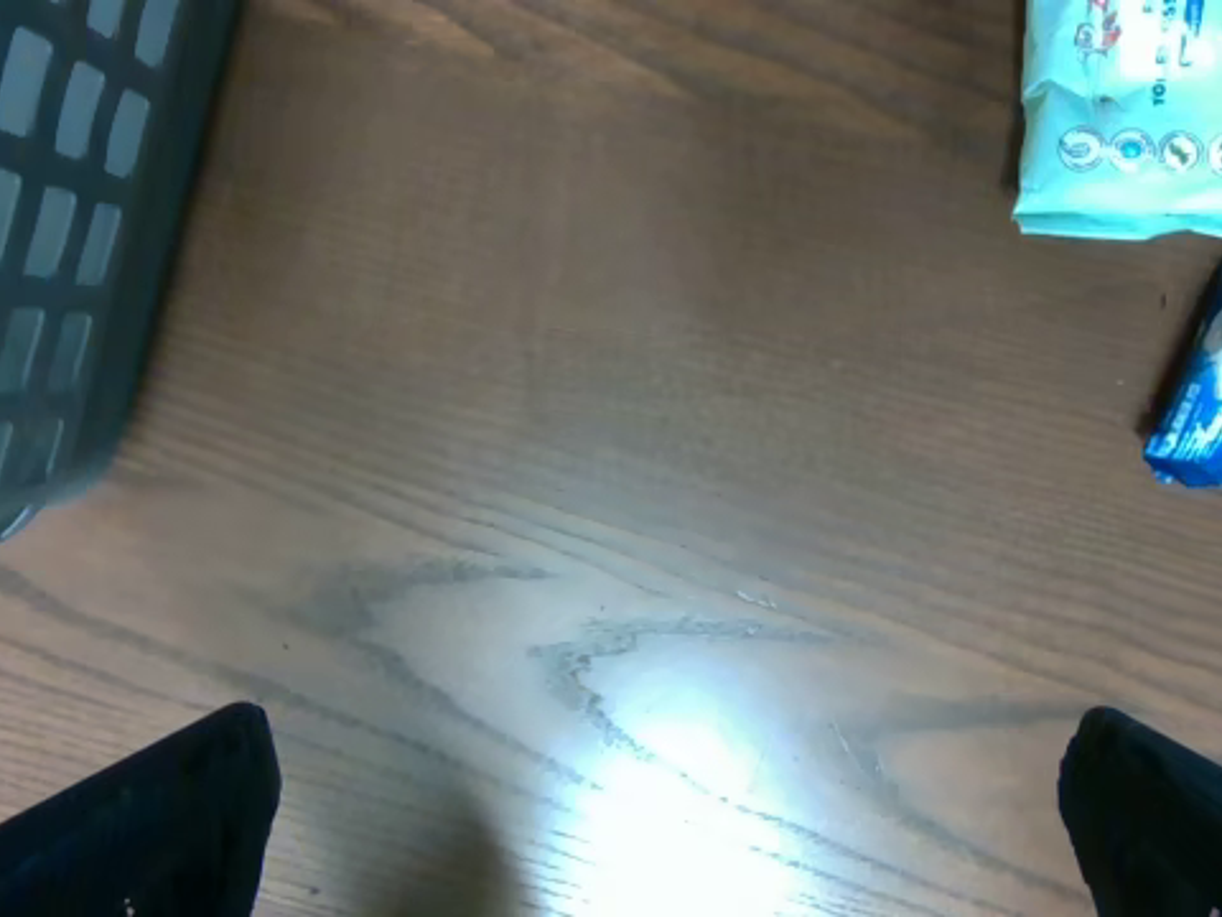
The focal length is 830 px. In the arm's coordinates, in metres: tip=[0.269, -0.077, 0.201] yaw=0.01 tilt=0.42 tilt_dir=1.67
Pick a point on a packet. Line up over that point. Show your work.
Packet: at (1141, 64)
Where the gripper would land: (680, 529)
Offset right in the picture ≈ 0.144 m
Offset up in the picture ≈ 0.153 m
Picture right, in the arm's axes = (cos(yaw), sin(yaw)) = (cos(0.01), sin(0.01)) = (1.000, 0.010)
Picture up, in the arm's axes = (-sin(yaw), cos(yaw)) = (-0.010, 1.000)
Move = offset right × picture right + offset up × picture up = 0.144 × (1.000, 0.010) + 0.153 × (-0.010, 1.000) = (0.142, 0.154) m
Goal = tip + move = (0.269, -0.077) + (0.142, 0.154) = (0.411, 0.077) m
Length of the move = √(0.142² + 0.154²) = 0.209 m
Already lined up (within 0.02 m)? 0.209 ≥ 0.02, so no
